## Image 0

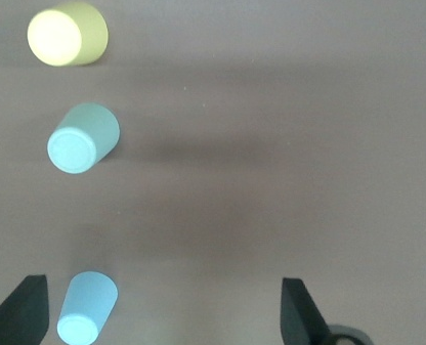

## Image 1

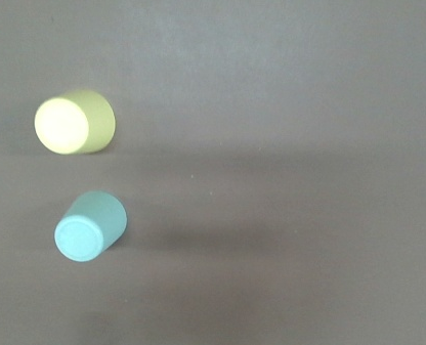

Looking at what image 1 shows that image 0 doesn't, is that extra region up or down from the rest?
Up

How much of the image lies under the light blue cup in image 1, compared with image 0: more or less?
Less

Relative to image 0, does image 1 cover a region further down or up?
Up

